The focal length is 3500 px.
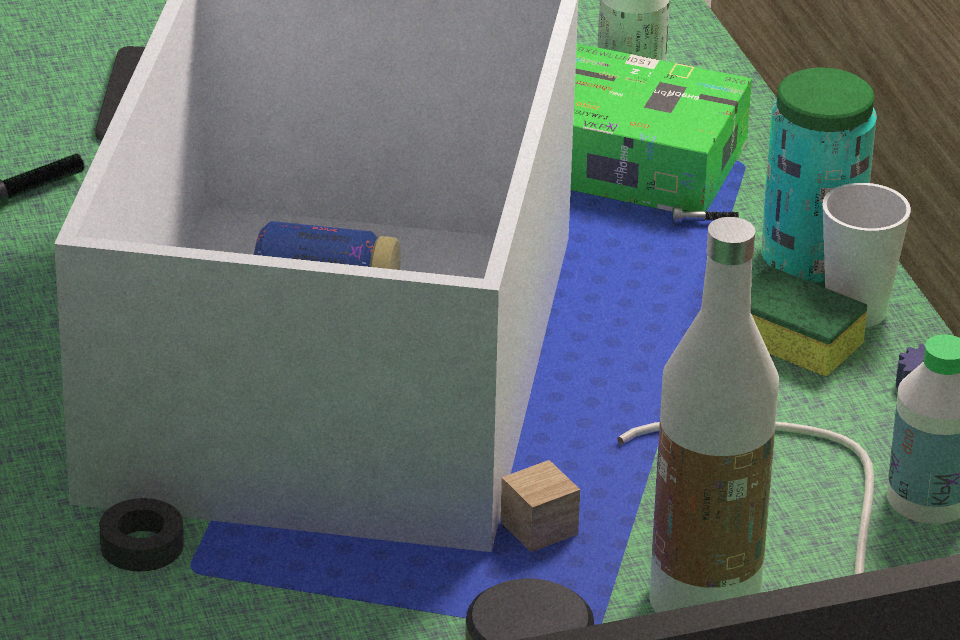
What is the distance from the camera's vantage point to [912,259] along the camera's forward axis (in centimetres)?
321.5

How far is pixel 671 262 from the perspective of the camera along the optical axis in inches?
107.38

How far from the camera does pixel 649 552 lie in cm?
243.1

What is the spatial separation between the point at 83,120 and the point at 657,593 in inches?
30.16

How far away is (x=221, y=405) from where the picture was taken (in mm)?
2391

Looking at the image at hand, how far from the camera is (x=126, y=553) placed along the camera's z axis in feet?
7.858

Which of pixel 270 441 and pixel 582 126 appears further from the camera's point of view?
pixel 582 126

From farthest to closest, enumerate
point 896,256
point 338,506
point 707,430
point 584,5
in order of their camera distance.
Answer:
point 584,5, point 896,256, point 338,506, point 707,430

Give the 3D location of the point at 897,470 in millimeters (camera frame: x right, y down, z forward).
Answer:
(293, 106, 2458)

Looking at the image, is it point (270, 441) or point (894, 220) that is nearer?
point (270, 441)

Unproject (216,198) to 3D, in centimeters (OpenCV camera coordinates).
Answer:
(-20.8, -9.6, 276.8)

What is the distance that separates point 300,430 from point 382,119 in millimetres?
389

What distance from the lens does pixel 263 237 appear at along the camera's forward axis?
2615 mm

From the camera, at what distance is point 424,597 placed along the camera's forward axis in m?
2.385

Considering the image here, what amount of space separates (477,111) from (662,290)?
0.650ft

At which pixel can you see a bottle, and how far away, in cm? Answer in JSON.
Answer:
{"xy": [928, 437], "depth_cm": 242.3}

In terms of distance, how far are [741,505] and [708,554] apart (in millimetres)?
44

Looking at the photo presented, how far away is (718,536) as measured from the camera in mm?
2313
